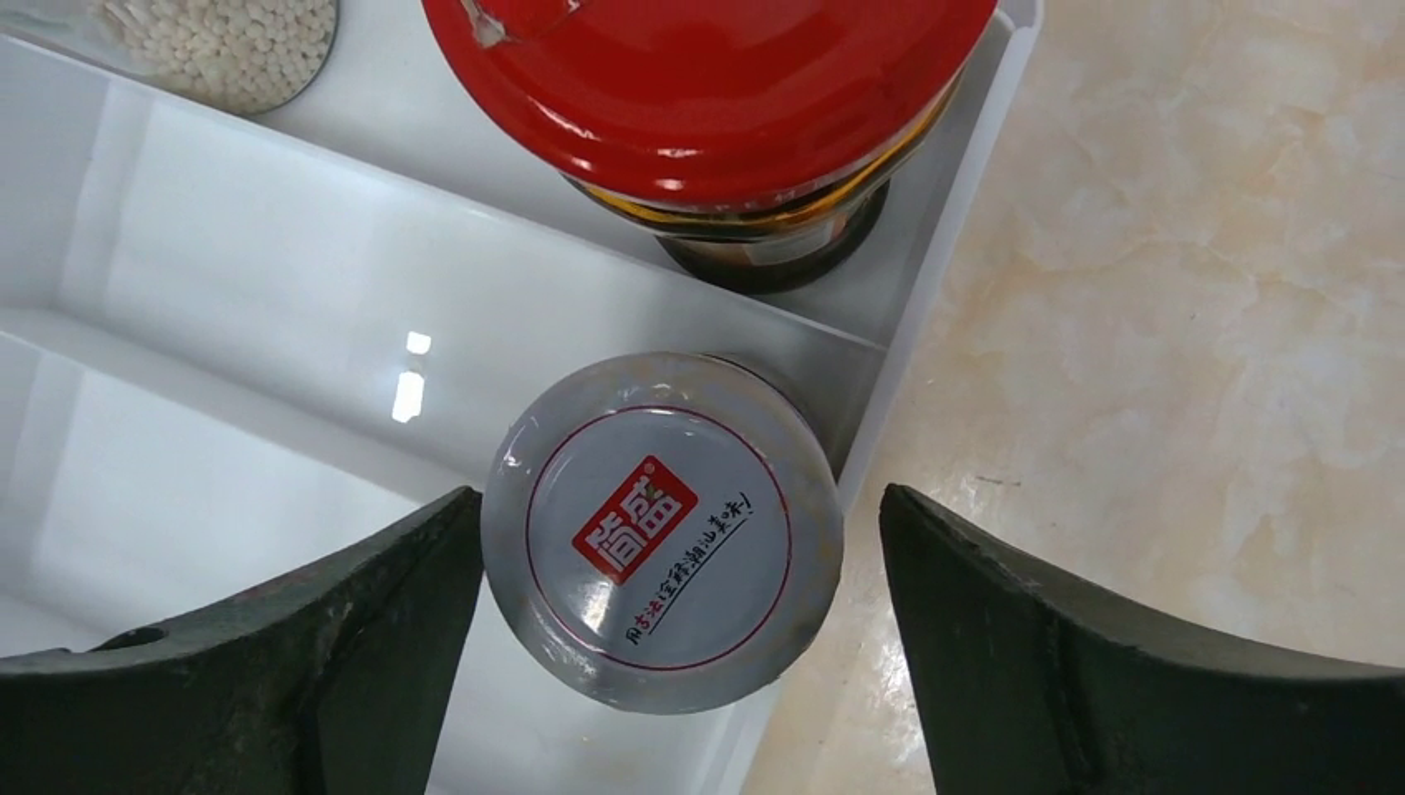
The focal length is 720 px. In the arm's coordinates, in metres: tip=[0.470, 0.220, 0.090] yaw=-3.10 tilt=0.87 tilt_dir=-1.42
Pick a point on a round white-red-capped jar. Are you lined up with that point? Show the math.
Round white-red-capped jar: pixel (663, 532)
Spot straight below the gripper: (684, 501)
Gap right in the image ~ 0.002 m
Gap up in the image ~ -0.001 m
Image right, in the arm's axes = (cos(yaw), sin(yaw)) = (cos(-3.10), sin(-3.10)) = (-0.999, -0.042)
Image up, in the arm's axes = (-sin(yaw), cos(yaw)) = (0.042, -0.999)
Move = gap right * image right + gap up * image up = 0.002 * (-0.999, -0.042) + (-0.001) * (0.042, -0.999) = (-0.002, 0.001) m
Goal = tip + move = (0.470, 0.220) + (-0.002, 0.001) = (0.468, 0.221) m
Distance to move = sqrt((-0.002)**2 + 0.001**2) = 0.002 m
Lined up (within 0.02 m)? 0.002 < 0.02, so yes
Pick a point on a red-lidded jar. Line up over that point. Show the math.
Red-lidded jar: pixel (713, 83)
Spot straight below the gripper: (684, 501)
Gap right in the image ~ 0.014 m
Gap up in the image ~ 0.052 m
Image right, in the arm's axes = (cos(yaw), sin(yaw)) = (cos(-3.10), sin(-3.10)) = (-0.999, -0.042)
Image up, in the arm's axes = (-sin(yaw), cos(yaw)) = (0.042, -0.999)
Move = gap right * image right + gap up * image up = 0.014 * (-0.999, -0.042) + 0.052 * (0.042, -0.999) = (-0.012, -0.053) m
Goal = tip + move = (0.470, 0.220) + (-0.012, -0.053) = (0.458, 0.167) m
Distance to move = sqrt((-0.012)**2 + (-0.053)**2) = 0.054 m
Lined up already (within 0.02 m)? 0.054 >= 0.02, so no
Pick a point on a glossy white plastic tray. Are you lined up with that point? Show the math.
Glossy white plastic tray: pixel (251, 282)
Spot straight below the gripper: (684, 501)
Gap right in the image ~ -0.151 m
Gap up in the image ~ 0.058 m
Image right, in the arm's axes = (cos(yaw), sin(yaw)) = (cos(-3.10), sin(-3.10)) = (-0.999, -0.042)
Image up, in the arm's axes = (-sin(yaw), cos(yaw)) = (0.042, -0.999)
Move = gap right * image right + gap up * image up = -0.151 * (-0.999, -0.042) + 0.058 * (0.042, -0.999) = (0.153, -0.052) m
Goal = tip + move = (0.470, 0.220) + (0.153, -0.052) = (0.623, 0.168) m
Distance to move = sqrt(0.153**2 + (-0.052)**2) = 0.162 m
Lined up (within 0.02 m)? 0.162 >= 0.02, so no
